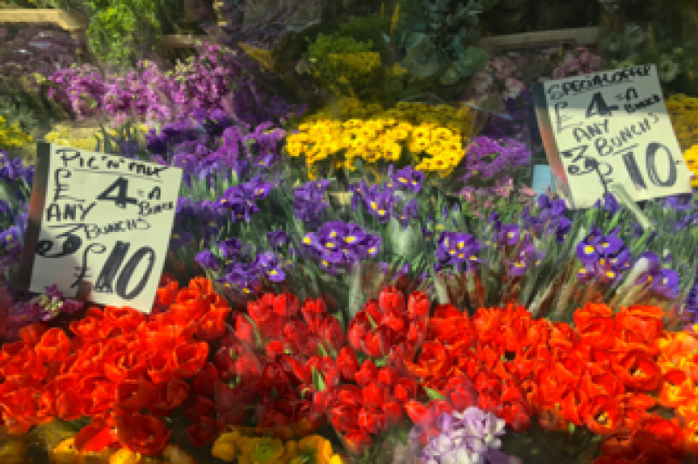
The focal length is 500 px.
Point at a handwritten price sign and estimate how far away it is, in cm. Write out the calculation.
Location: (99, 224)
Edge pixels: (59, 146), (143, 311)
Apparent size = √((143 − 59)² + (311 − 146)²) = 185 px
Physical size ≈ 27.5 cm
Distance from the camera = focal length × physical size ÷ apparent size = 500 × 27.5 ÷ 185 = 74.3 cm
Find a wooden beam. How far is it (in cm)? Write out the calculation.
Location: (542, 38)
Edge pixels: (478, 44), (598, 34)
Apparent size = √((598 − 478)² + (44 − 34)²) = 120 px
Physical size ≈ 34.5 cm
Distance from the camera = focal length × physical size ÷ apparent size = 500 × 34.5 ÷ 120 = 143.8 cm
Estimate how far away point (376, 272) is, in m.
0.777
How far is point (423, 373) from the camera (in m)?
0.651
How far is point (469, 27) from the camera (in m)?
1.385
